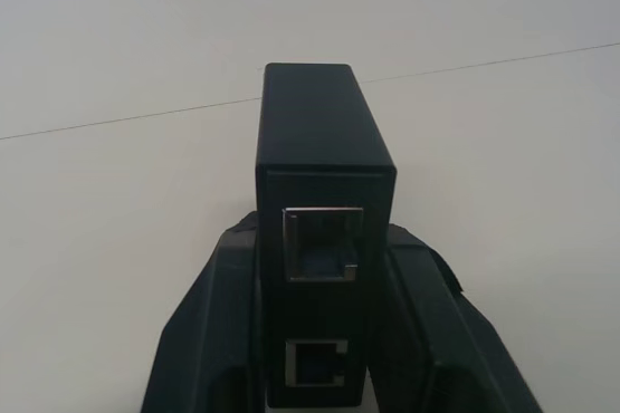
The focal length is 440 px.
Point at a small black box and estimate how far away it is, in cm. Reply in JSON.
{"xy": [325, 173], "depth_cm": 6.7}
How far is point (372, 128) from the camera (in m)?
0.08
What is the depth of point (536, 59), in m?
0.21
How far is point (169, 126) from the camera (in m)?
0.17
